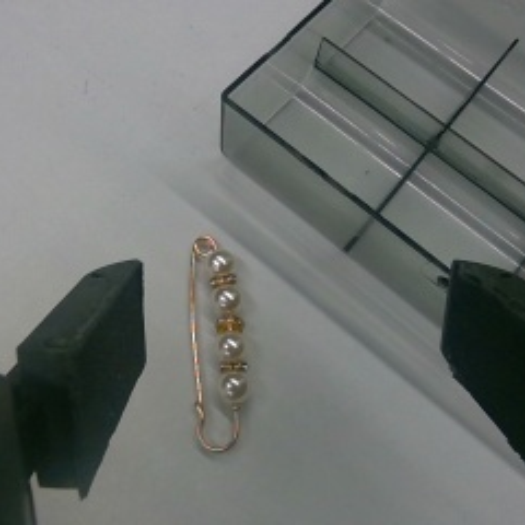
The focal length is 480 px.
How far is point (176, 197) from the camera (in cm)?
18.6
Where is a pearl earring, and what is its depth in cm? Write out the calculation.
Location: (204, 250)
Edge pixels: (212, 238), (224, 450)
Size in pixels = √((224 − 212)² + (450 − 238)²) = 212 px
Real size ≈ 7.5 cm
Depth = focal length × real size ÷ size in pixels = 480 × 7.5 ÷ 212 = 17.0 cm
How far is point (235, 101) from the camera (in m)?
0.157
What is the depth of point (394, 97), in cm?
19.3
